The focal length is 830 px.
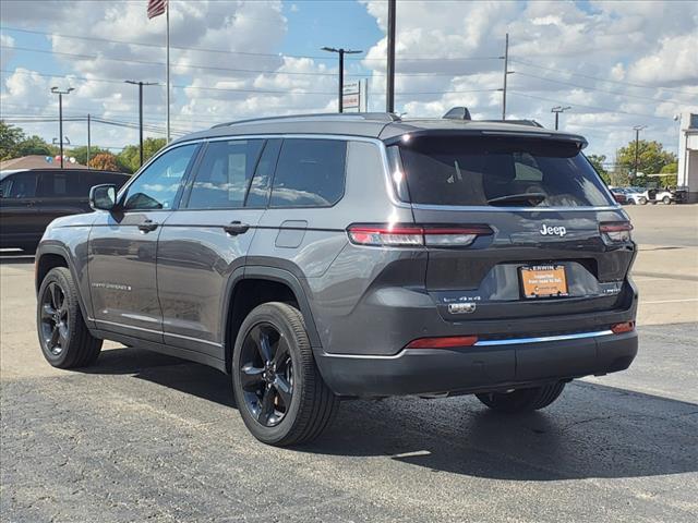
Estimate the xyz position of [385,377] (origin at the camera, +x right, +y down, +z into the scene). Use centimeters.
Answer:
(18, 58, 415)

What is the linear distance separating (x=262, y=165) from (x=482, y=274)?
1.73 metres

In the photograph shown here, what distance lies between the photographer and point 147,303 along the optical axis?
5852 mm

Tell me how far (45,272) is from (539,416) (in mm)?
4546

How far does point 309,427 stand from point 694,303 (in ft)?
26.8

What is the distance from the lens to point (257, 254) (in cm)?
480

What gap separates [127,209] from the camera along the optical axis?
6.25 metres

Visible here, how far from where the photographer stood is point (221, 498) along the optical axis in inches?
158

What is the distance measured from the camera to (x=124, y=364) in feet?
23.6

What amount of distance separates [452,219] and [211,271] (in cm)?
175

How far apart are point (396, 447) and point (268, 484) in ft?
3.04

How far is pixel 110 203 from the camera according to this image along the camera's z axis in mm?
6301

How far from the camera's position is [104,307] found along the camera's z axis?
6363 millimetres

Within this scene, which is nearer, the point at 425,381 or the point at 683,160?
the point at 425,381

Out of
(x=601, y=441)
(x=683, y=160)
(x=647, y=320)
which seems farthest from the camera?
(x=683, y=160)

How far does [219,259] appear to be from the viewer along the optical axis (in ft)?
16.7

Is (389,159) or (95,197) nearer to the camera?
(389,159)

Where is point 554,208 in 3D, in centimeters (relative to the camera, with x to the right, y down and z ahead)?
(110, -28, 445)

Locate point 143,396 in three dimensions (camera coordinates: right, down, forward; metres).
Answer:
(-1.51, 0.99, 6.08)

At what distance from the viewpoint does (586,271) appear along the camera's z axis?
4.52 m

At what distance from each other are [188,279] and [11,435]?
1.44m

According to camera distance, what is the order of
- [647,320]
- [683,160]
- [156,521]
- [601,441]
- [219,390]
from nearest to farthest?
[156,521], [601,441], [219,390], [647,320], [683,160]
